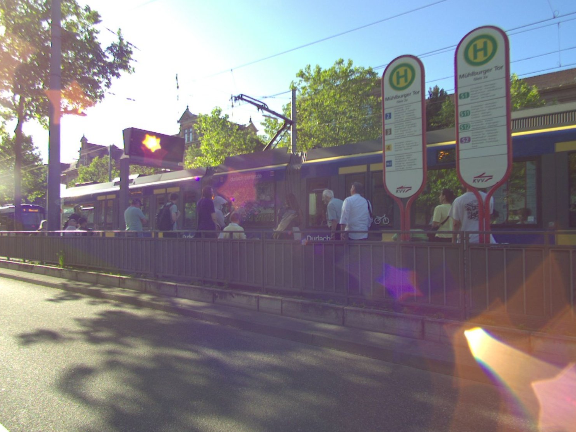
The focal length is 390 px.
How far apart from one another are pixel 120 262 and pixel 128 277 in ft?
1.71

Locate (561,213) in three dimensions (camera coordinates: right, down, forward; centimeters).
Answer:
(463, -4, 682)

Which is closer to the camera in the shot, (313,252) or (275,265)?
(313,252)

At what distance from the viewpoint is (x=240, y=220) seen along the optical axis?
680 centimetres

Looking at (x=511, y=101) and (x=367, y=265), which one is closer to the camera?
(x=511, y=101)

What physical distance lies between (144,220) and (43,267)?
15.4 feet

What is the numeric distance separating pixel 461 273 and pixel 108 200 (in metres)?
15.0

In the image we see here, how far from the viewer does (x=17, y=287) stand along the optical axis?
9.58 m

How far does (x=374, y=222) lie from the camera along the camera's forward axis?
664 cm

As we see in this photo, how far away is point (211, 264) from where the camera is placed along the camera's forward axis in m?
6.65

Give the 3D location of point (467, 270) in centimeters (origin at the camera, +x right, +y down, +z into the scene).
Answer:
(193, 57, 428)

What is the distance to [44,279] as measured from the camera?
1004cm

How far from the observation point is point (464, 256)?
4275 mm

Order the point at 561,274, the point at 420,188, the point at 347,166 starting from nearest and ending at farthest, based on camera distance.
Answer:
the point at 561,274 < the point at 420,188 < the point at 347,166

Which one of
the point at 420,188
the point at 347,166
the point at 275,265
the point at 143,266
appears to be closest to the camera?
the point at 420,188

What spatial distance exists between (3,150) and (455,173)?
50798 mm

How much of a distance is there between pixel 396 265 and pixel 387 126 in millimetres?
1708

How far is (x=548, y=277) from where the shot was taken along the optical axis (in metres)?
3.83

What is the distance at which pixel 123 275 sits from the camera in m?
8.33

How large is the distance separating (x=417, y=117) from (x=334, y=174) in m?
4.74

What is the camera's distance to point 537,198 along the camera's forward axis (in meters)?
7.00

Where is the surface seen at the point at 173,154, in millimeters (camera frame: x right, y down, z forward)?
(-3094, -1623, 10285)

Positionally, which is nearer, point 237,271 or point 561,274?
point 561,274
